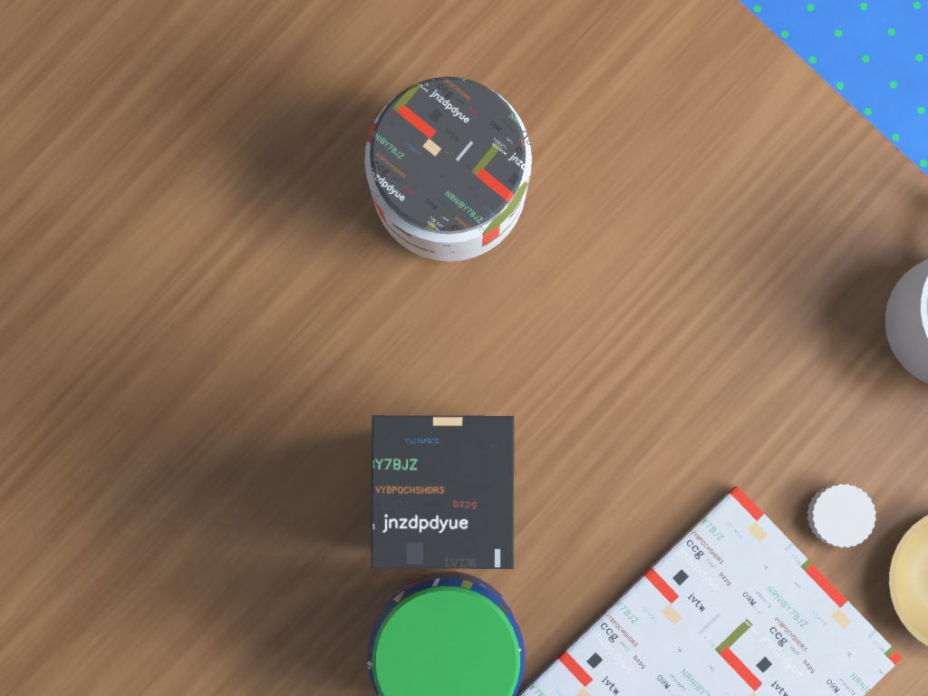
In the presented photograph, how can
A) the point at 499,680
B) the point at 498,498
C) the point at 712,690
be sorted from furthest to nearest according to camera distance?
the point at 712,690
the point at 499,680
the point at 498,498

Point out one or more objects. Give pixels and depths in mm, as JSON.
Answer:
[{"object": "box", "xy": [442, 492], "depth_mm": 838}, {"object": "cap", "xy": [841, 515], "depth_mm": 1018}]

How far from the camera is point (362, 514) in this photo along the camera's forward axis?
1.034 m

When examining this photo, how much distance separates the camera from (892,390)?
3.410 feet

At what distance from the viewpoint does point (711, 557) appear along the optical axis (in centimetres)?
102.0

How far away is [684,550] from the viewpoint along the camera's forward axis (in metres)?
1.021

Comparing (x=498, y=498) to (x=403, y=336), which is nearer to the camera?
(x=498, y=498)

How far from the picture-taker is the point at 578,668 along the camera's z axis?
101.6 centimetres

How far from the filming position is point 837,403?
1039 millimetres

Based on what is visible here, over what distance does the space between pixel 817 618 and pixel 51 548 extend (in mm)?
425

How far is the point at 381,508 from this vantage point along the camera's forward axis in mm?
838

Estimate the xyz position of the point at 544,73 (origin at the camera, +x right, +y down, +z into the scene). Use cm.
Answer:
(4.5, -15.5, 105.2)

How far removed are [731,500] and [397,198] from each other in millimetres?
256

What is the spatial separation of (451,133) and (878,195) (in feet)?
0.864

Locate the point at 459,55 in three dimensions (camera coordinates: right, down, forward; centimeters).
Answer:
(-0.2, -16.6, 105.3)

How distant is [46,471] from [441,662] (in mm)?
262

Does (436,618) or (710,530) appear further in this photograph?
(710,530)

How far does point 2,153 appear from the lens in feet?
3.441
